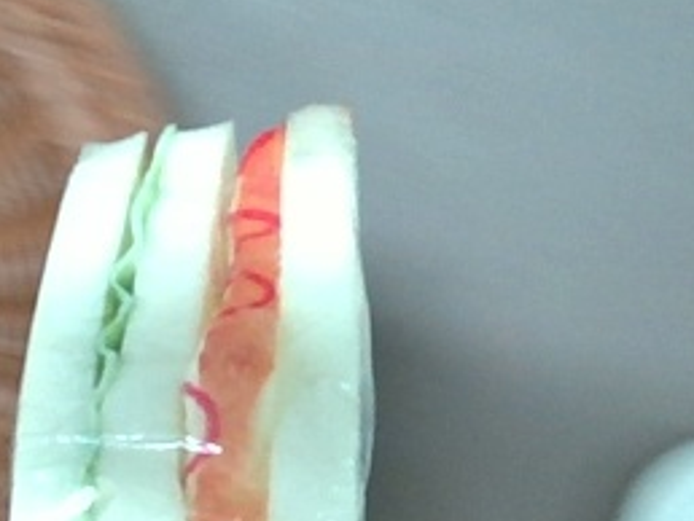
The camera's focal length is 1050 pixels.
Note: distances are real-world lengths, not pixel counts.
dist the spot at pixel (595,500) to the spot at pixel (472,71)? Roughly 14.5 centimetres.
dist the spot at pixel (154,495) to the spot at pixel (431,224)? Roughly 21.9 centimetres.
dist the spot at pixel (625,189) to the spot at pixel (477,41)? Roughly 6.5 centimetres.
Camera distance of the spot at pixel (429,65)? 33.7 centimetres, roughly.
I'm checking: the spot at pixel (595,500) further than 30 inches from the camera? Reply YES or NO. NO
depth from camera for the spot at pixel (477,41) Roughly 33.7 centimetres.
